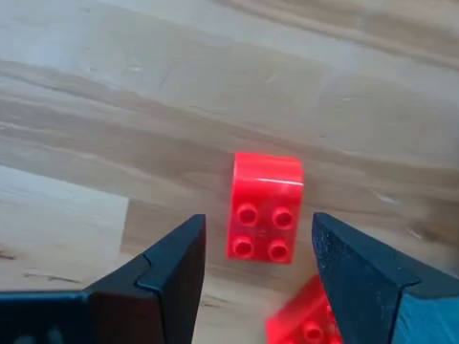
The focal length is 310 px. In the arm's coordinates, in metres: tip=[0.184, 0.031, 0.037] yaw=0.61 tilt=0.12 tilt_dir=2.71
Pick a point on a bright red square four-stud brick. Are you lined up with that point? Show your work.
Bright red square four-stud brick: at (267, 220)
Spot straight below the gripper: (261, 195)
Error right in the picture ≈ 0.003 m
Error up in the picture ≈ -0.012 m
Picture right, in the arm's axes = (cos(yaw), sin(yaw)) = (cos(0.61), sin(0.61)) = (0.820, 0.573)
Picture up, in the arm's axes = (-sin(yaw), cos(yaw)) = (-0.573, 0.820)
Move = error right * picture right + error up * picture up = 0.003 * (0.820, 0.573) + (-0.012) * (-0.573, 0.820) = (0.009, -0.008) m
Goal = tip + move = (0.184, 0.031) + (0.009, -0.008) = (0.193, 0.023) m
Distance to move = sqrt(0.009^2 + (-0.008)^2) = 0.012 m
Lined up (within 0.02 m)? 0.012 < 0.02, so yes
